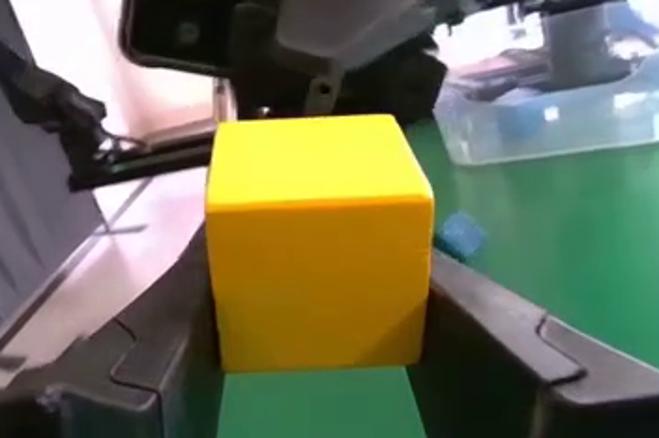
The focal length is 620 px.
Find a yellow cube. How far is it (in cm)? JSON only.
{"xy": [317, 182], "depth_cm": 8.7}
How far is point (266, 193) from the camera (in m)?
0.085
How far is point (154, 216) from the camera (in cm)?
313.4
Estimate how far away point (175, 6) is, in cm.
21.5
